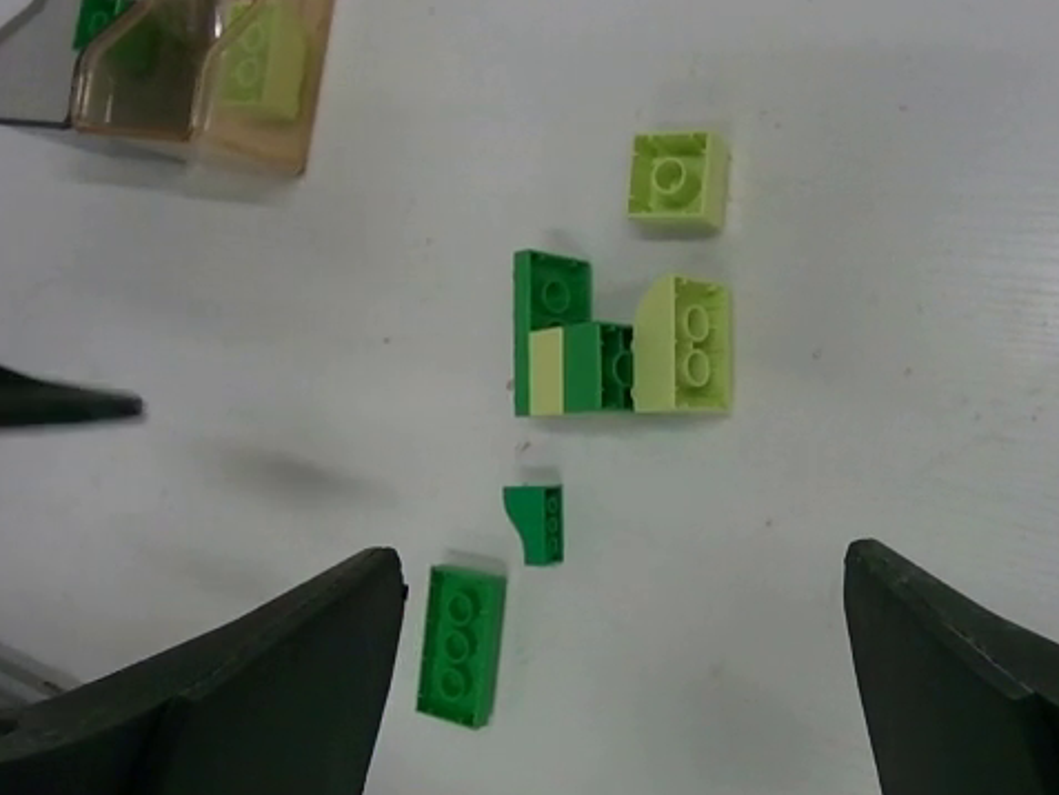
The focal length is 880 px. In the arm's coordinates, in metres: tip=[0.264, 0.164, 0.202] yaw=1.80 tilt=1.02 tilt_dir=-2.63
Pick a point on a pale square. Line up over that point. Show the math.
Pale square: at (676, 180)
Spot straight below the gripper: (850, 537)
Offset right in the image ≈ -0.056 m
Offset up in the image ≈ 0.133 m
Image right, in the arm's axes = (cos(yaw), sin(yaw)) = (cos(1.80), sin(1.80)) = (-0.227, 0.974)
Image up, in the arm's axes = (-sin(yaw), cos(yaw)) = (-0.974, -0.227)
Move = offset right · image right + offset up · image up = -0.056 · (-0.227, 0.974) + 0.133 · (-0.974, -0.227) = (-0.117, -0.085) m
Target = tip + move = (0.264, 0.164) + (-0.117, -0.085) = (0.147, 0.079) m
Length of the move = √((-0.117)² + (-0.085)²) = 0.145 m
Lined up to begin with (within 0.02 m)? 0.145 ≥ 0.02, so no
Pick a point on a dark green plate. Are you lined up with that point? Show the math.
Dark green plate: at (465, 645)
Spot straight below the gripper: (850, 537)
Offset right in the image ≈ -0.158 m
Offset up in the image ≈ -0.043 m
Image right, in the arm's axes = (cos(yaw), sin(yaw)) = (cos(1.80), sin(1.80)) = (-0.227, 0.974)
Image up, in the arm's axes = (-sin(yaw), cos(yaw)) = (-0.974, -0.227)
Move = offset right · image right + offset up · image up = -0.158 · (-0.227, 0.974) + (-0.043) · (-0.974, -0.227) = (0.078, -0.144) m
Target = tip + move = (0.264, 0.164) + (0.078, -0.144) = (0.342, 0.020) m
Length of the move = √(0.078² + (-0.144)²) = 0.164 m
Lined up (within 0.02 m)? 0.164 ≥ 0.02, so no
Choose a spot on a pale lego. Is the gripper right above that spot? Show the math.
Pale lego: at (260, 47)
Spot straight below the gripper: (850, 537)
Offset right in the image ≈ -0.249 m
Offset up in the image ≈ 0.222 m
Image right, in the arm's axes = (cos(yaw), sin(yaw)) = (cos(1.80), sin(1.80)) = (-0.227, 0.974)
Image up, in the arm's axes = (-sin(yaw), cos(yaw)) = (-0.974, -0.227)
Move = offset right · image right + offset up · image up = -0.249 · (-0.227, 0.974) + 0.222 · (-0.974, -0.227) = (-0.160, -0.293) m
Target = tip + move = (0.264, 0.164) + (-0.160, -0.293) = (0.104, -0.129) m
Length of the move = √((-0.160)² + (-0.293)²) = 0.334 m
Lined up (within 0.02 m)? 0.334 ≥ 0.02, so no
